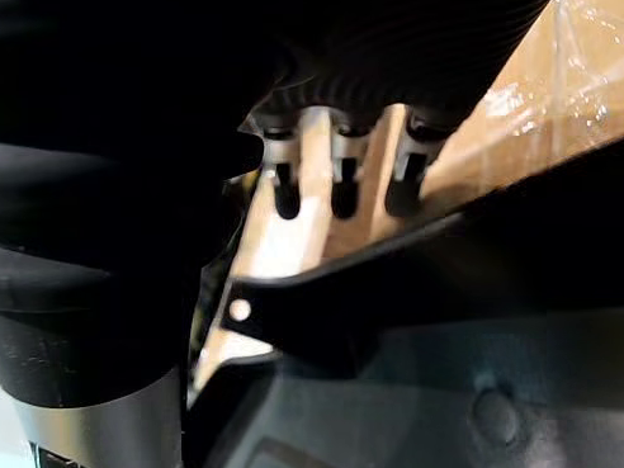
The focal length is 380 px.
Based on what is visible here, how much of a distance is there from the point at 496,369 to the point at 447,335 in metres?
0.015

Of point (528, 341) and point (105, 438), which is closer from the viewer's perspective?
point (105, 438)

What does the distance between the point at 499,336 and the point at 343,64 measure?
0.243 ft

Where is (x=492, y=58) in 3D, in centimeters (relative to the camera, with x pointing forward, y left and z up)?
(8.1, -3.6, 3.5)

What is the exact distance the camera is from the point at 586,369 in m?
0.081

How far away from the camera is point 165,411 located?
0.076m

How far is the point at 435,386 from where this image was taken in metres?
0.108

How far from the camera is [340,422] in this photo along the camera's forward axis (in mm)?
123

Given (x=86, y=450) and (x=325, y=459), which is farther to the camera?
(x=325, y=459)

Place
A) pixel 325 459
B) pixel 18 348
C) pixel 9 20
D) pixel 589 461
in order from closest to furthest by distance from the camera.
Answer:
pixel 9 20 < pixel 18 348 < pixel 589 461 < pixel 325 459

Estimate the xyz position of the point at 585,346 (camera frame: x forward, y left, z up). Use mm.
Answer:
(82, -57, -24)

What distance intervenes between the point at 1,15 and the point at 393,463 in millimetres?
123

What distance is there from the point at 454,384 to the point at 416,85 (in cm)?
7.6

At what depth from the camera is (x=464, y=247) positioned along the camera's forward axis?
0.334ft

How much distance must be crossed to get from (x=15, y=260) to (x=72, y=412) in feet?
0.103

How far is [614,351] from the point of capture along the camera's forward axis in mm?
77

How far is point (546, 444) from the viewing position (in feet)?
0.282

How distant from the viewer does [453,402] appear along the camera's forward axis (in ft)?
0.336

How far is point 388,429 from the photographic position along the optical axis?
11.3 centimetres

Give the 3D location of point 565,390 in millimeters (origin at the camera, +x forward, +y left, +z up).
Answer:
(85, -55, -34)

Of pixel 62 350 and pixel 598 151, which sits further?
pixel 598 151

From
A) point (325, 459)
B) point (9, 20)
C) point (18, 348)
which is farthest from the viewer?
point (325, 459)

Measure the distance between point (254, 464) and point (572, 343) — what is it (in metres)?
0.110
